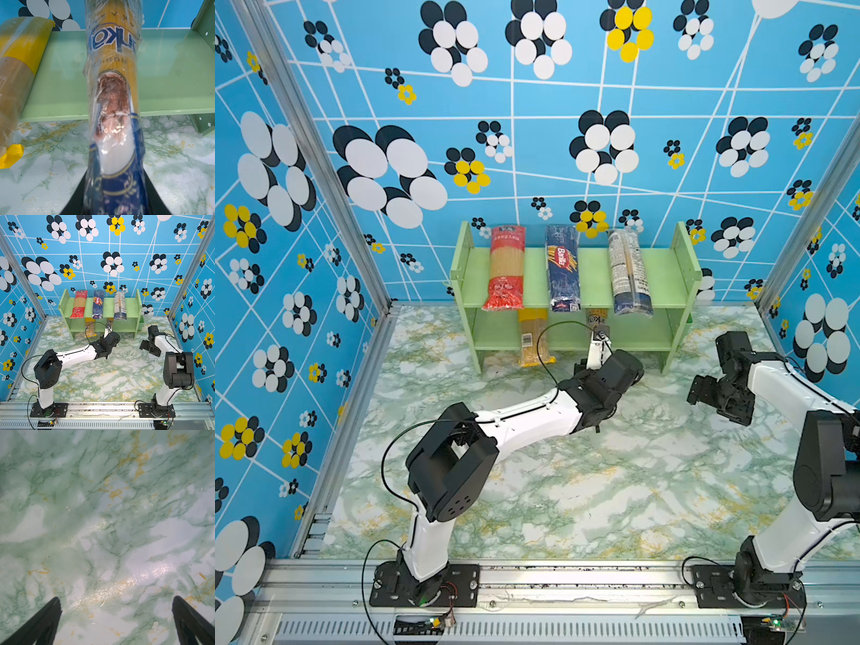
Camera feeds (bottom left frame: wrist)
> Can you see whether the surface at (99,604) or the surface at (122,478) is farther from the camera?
The surface at (99,604).
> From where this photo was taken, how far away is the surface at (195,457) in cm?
10.4 centimeters.
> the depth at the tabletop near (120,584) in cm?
14.4 centimeters.
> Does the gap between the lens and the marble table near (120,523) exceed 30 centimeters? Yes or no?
No.
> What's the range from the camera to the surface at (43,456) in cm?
12.0 centimeters.
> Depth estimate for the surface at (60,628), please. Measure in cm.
17.1 centimeters.
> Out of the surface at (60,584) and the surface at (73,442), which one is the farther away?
The surface at (60,584).
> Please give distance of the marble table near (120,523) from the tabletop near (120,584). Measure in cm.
6.9 centimeters.
